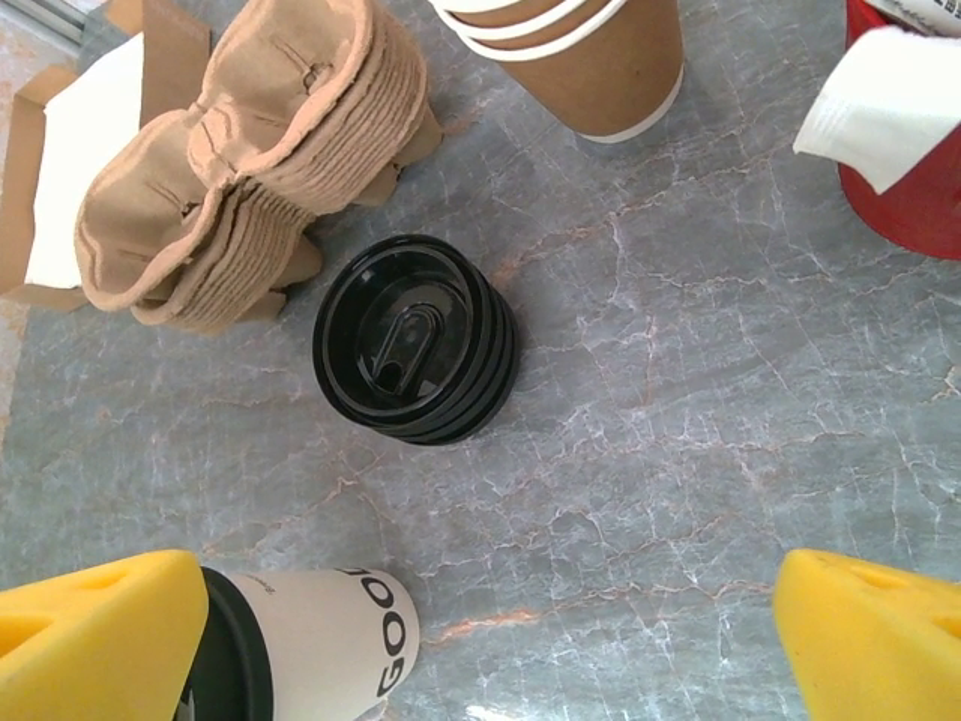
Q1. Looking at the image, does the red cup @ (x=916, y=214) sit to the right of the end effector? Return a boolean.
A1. True

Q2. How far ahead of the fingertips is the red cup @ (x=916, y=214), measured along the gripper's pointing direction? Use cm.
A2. Roughly 12.2 cm.

